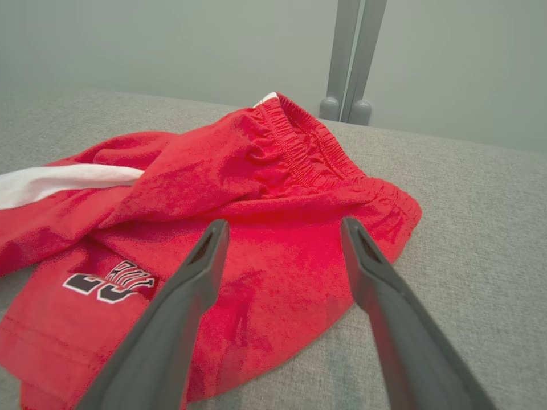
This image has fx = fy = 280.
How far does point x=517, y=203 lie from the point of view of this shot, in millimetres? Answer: 230 millimeters
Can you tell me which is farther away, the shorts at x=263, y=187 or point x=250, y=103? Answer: point x=250, y=103
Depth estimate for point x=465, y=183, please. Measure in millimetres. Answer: 246 millimeters
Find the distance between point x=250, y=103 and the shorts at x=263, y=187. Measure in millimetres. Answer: 490 millimeters
